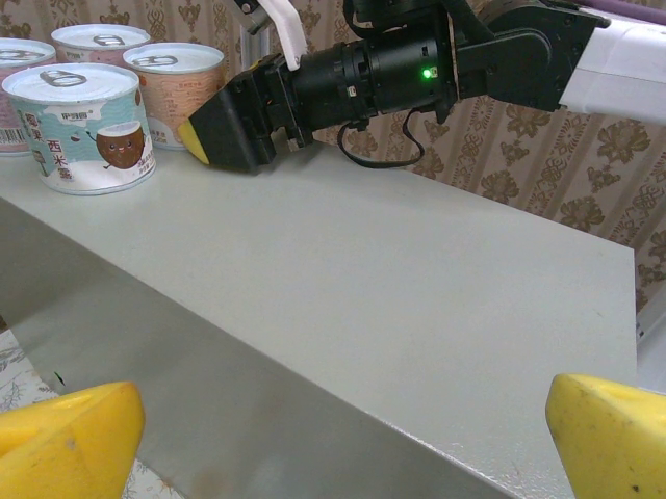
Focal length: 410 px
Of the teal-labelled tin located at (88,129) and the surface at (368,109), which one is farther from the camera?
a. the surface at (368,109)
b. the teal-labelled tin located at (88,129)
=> a
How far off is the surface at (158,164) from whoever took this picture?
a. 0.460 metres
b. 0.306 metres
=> b
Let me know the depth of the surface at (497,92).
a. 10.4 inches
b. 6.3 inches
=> a
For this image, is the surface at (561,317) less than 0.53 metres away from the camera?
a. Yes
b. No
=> a
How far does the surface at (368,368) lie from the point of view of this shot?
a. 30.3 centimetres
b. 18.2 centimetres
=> b
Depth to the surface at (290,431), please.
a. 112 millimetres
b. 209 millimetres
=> b
